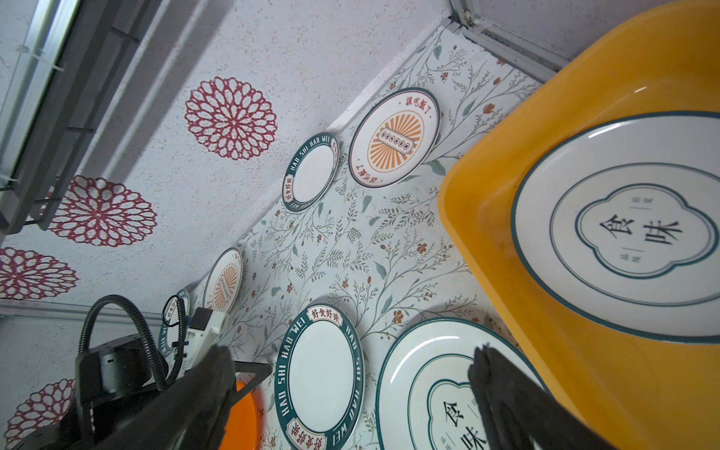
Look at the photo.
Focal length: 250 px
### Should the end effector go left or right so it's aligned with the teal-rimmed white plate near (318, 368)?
Left

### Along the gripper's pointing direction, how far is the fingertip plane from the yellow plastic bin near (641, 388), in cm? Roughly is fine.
~5 cm

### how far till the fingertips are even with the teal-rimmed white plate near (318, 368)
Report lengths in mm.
~185 mm

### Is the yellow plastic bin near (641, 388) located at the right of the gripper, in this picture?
Yes

